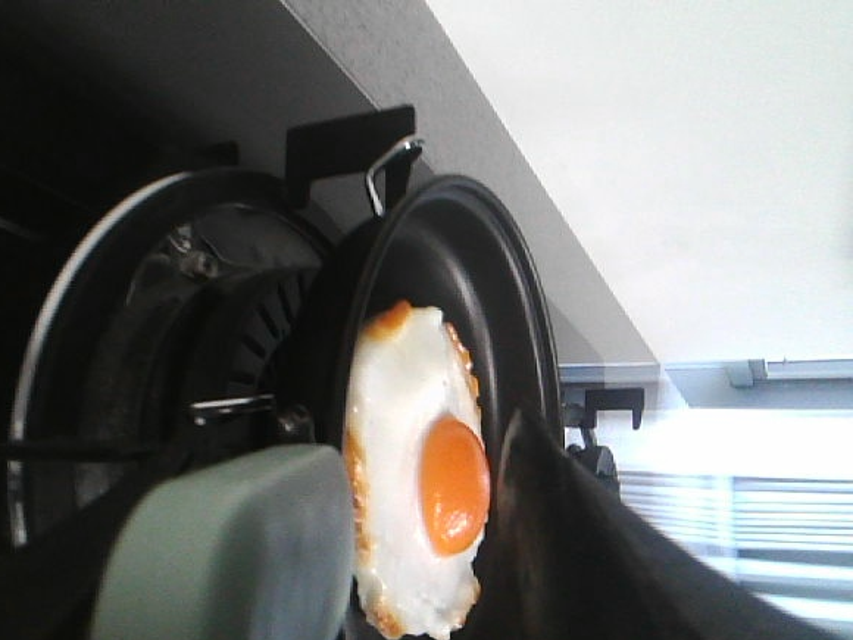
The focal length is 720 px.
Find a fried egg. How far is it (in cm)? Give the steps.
Location: (413, 445)
Endpoints: (400, 302), (433, 637)
Apparent size = sqrt((433 - 400)**2 + (637 - 302)**2) = 337 px
Real size ~ 10.0 cm
Distance = focal length * real size / apparent size = 720 * 10.0 / 337 = 21.4 cm
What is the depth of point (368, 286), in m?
0.163
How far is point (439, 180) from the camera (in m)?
0.201
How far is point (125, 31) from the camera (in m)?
0.221
